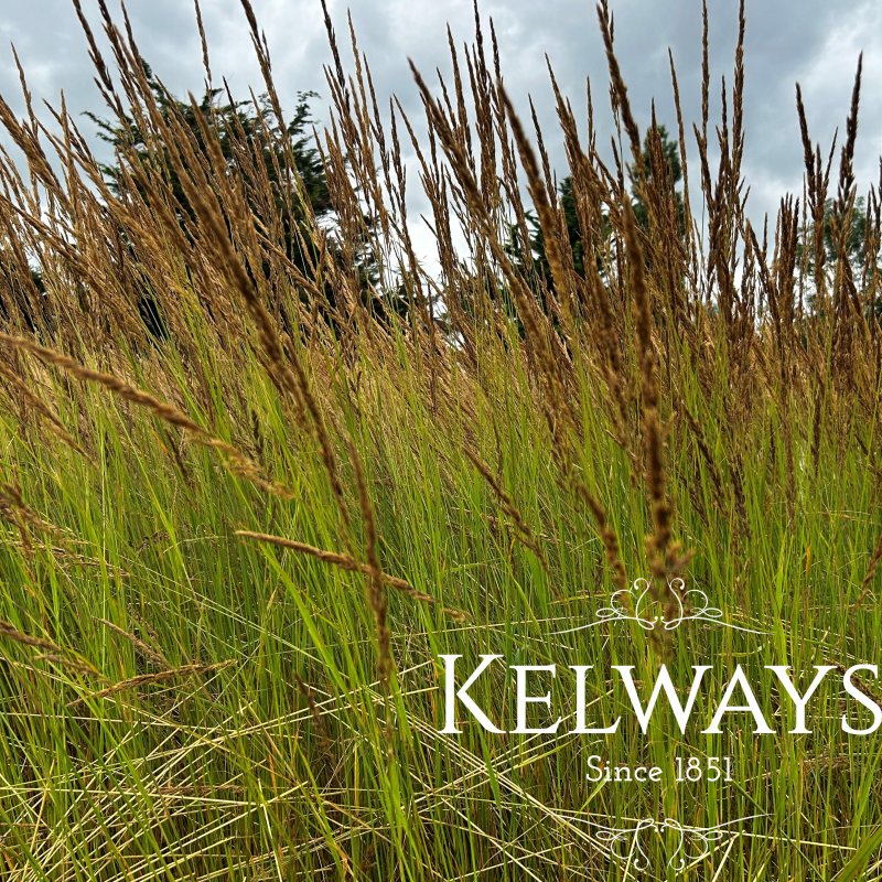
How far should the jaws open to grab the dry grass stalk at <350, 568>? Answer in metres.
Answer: 0.012 metres wide.
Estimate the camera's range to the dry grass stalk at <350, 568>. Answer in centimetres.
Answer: About 105.2 centimetres.
